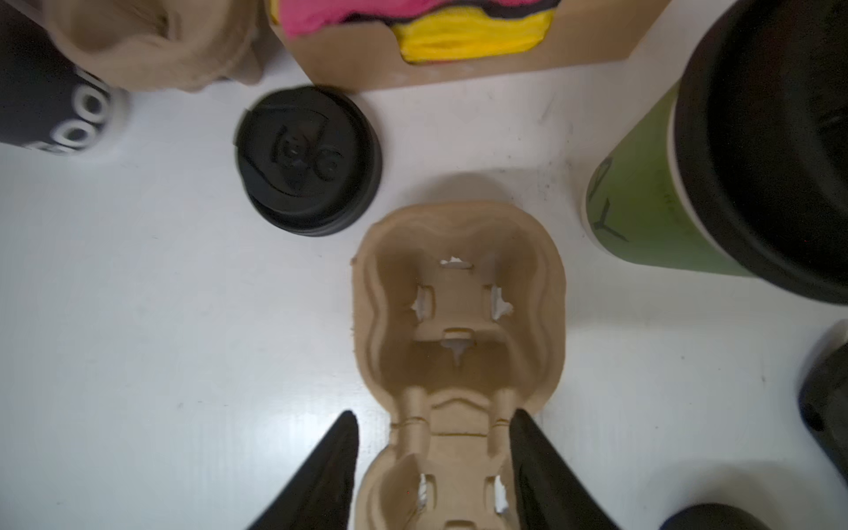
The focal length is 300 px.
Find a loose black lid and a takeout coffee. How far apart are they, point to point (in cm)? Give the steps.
Loose black lid: at (307, 161), depth ≈ 17.4 cm
Takeout coffee: at (642, 216), depth ≈ 12.1 cm
Difference across the image ≈ 16.3 cm
Depth difference = 17.4 − 12.1 = 5.3 cm
Distance = √(difference across the image² + depth difference²) = √(16.3² + 5.3²) = 17.1 cm
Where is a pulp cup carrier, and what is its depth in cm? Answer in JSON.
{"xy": [458, 320], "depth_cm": 19.0}
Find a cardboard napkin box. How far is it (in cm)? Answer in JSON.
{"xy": [458, 68], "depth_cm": 18.3}
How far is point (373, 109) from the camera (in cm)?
20.0
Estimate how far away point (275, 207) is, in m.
0.17
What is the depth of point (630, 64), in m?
0.19
